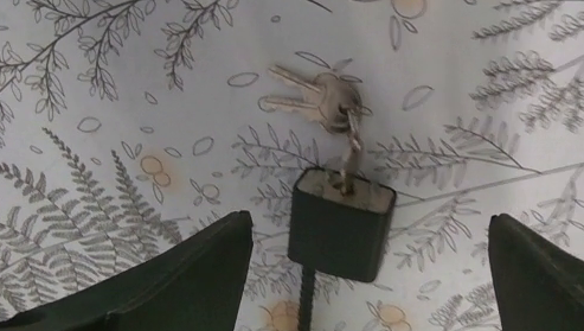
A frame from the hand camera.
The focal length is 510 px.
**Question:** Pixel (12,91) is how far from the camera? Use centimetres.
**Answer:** 21.3 cm

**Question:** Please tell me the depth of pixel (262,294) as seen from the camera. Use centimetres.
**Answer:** 22.0 cm

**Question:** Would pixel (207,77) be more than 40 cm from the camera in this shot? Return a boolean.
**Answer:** False

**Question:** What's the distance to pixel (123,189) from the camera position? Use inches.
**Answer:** 8.6 in

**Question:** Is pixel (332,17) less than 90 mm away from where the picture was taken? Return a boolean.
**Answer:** False

